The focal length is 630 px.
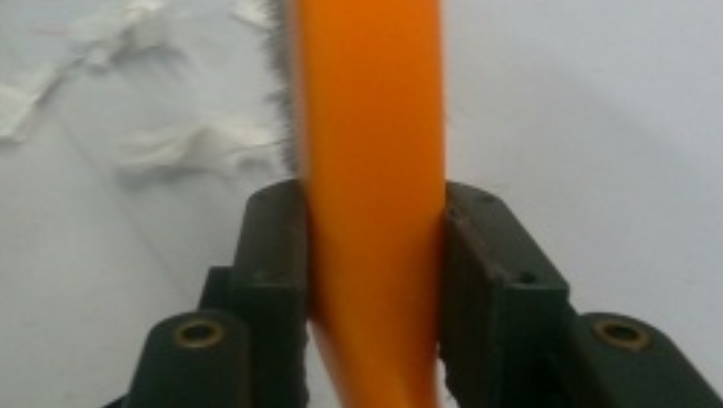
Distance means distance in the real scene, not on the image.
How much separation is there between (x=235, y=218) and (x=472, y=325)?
0.562 ft

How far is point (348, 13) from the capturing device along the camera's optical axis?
0.286ft

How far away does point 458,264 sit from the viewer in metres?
0.090

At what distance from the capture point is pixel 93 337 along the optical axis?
21.7cm

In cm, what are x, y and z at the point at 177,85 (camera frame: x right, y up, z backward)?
(-8.2, 5.3, -27.4)

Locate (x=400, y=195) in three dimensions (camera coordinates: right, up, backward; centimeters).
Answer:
(0.6, 0.1, -9.3)

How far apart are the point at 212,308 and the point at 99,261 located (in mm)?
168

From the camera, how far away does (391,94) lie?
90mm

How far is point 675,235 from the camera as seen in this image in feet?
0.804

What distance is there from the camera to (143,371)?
0.209 ft

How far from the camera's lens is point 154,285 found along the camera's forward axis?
0.227 meters

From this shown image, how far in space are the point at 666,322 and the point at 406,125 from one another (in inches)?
6.96

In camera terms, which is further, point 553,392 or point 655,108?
point 655,108

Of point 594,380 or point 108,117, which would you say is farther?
point 108,117

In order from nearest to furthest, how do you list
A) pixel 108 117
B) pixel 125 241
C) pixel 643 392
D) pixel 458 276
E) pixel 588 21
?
pixel 643 392 → pixel 458 276 → pixel 125 241 → pixel 108 117 → pixel 588 21

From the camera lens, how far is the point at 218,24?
293 millimetres

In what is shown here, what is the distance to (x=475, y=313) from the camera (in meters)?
0.082

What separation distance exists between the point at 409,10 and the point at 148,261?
175mm

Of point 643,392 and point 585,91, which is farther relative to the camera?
point 585,91

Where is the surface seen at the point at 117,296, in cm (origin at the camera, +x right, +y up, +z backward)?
(-9.0, -3.4, -22.4)

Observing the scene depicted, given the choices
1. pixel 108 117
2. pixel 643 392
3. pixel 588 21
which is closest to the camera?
pixel 643 392

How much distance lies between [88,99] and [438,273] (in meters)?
0.224

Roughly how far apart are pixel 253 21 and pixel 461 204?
0.221 meters
